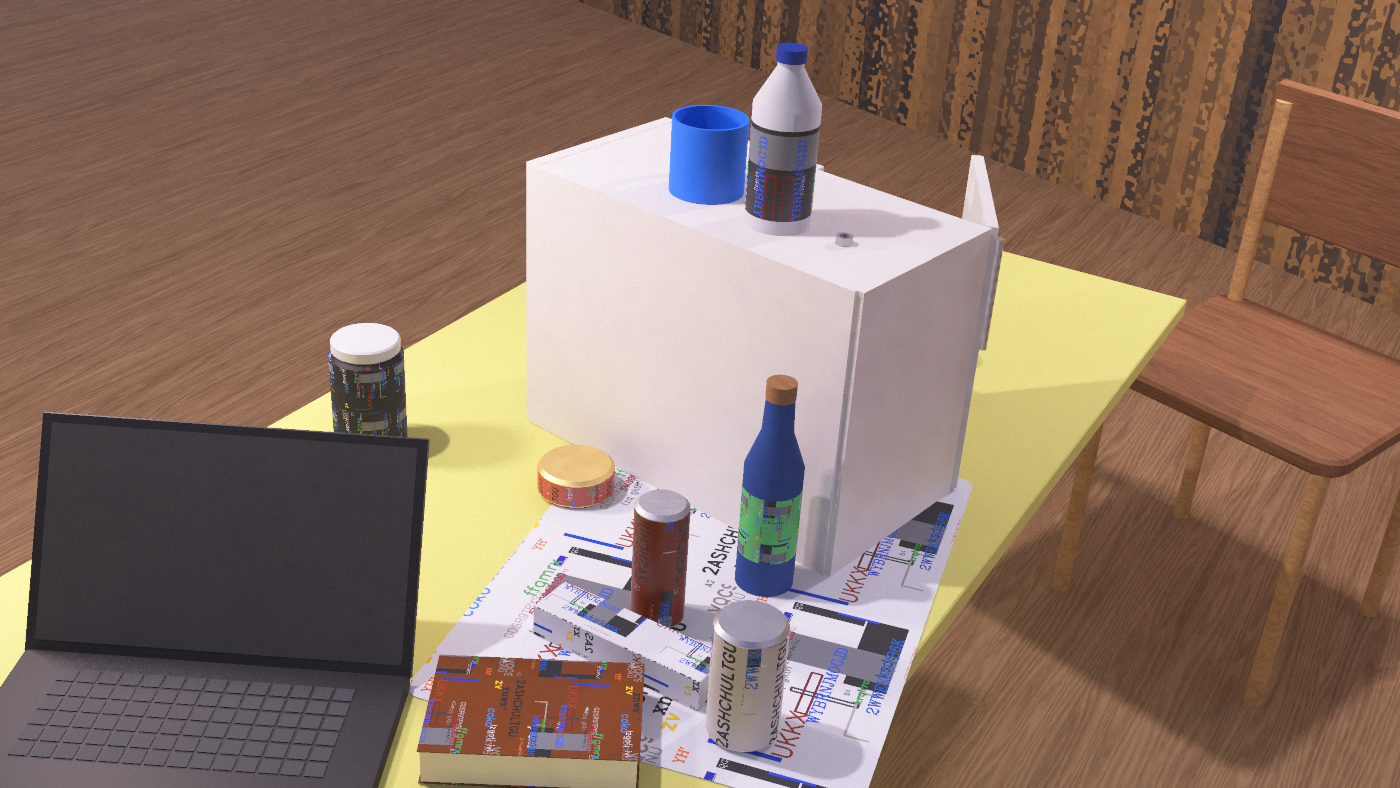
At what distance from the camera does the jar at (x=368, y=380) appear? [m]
1.65 metres
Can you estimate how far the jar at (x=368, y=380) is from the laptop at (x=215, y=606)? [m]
0.35 metres
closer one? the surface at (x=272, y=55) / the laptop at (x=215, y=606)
the laptop at (x=215, y=606)
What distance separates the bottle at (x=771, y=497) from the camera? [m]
1.47 metres
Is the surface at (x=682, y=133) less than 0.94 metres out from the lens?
no
